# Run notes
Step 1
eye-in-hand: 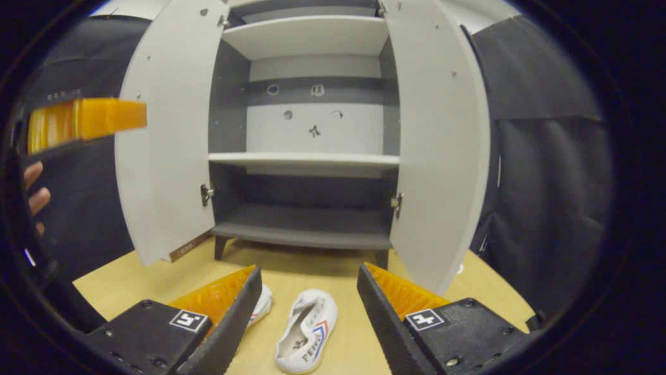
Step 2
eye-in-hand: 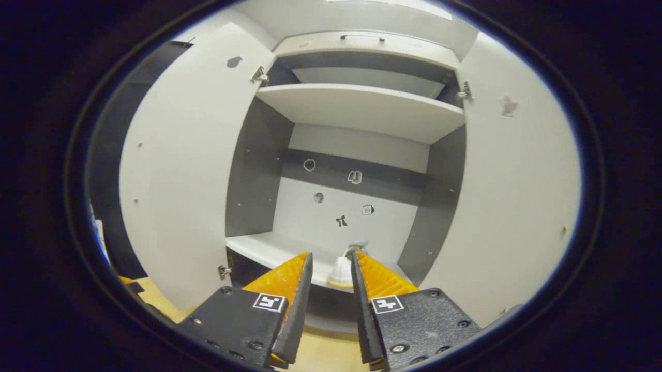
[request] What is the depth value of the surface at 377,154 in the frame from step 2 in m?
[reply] 0.519 m.
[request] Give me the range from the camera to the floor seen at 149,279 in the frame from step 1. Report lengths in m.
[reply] 0.314 m.
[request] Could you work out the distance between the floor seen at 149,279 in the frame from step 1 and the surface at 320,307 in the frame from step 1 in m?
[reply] 0.456 m.
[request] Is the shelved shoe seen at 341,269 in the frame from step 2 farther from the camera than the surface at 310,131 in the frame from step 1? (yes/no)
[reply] No.
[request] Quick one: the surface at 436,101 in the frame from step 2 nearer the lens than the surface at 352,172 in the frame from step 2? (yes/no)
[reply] Yes.
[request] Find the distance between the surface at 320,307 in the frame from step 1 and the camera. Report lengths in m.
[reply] 0.304 m.
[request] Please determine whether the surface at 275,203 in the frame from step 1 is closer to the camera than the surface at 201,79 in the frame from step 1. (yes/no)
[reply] No.
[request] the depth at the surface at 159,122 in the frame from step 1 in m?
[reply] 0.257 m.
